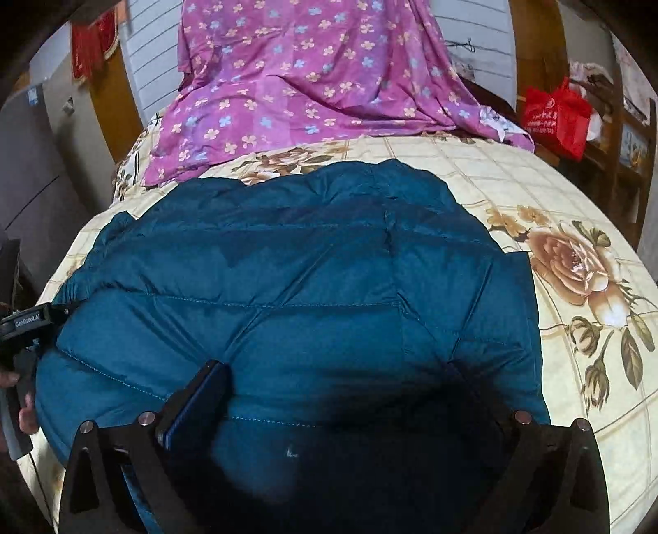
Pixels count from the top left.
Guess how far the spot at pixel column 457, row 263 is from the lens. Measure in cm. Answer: 11
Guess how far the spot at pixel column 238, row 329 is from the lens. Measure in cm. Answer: 11
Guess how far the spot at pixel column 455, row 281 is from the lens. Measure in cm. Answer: 11
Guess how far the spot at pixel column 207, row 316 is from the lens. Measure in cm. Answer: 11
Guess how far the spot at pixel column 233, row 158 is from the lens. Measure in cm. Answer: 61
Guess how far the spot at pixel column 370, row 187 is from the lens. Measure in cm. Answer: 19
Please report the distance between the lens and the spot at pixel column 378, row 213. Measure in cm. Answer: 15
